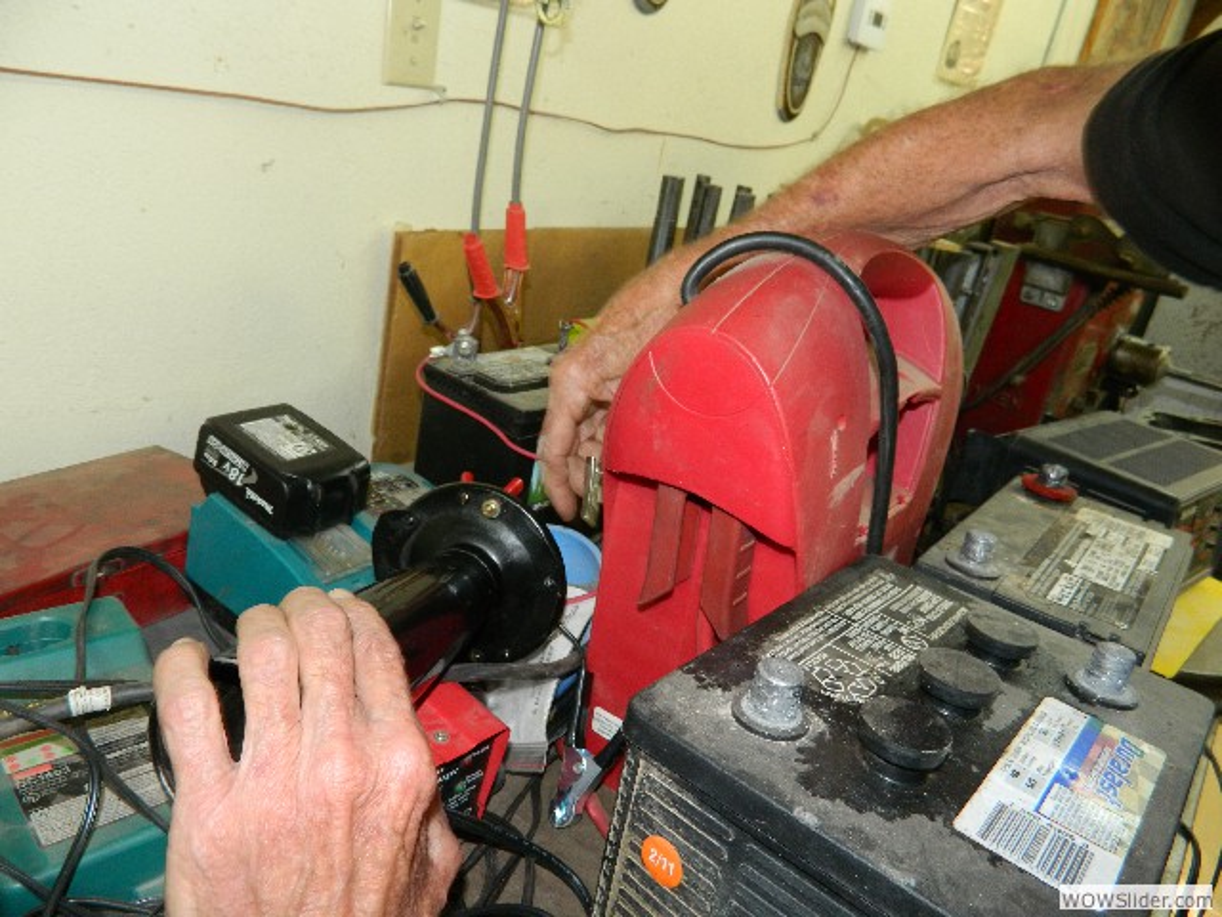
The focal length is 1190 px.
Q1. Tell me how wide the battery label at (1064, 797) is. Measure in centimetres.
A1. 8.7 centimetres.

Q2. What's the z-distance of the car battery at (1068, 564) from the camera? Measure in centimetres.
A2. 85.2 centimetres.

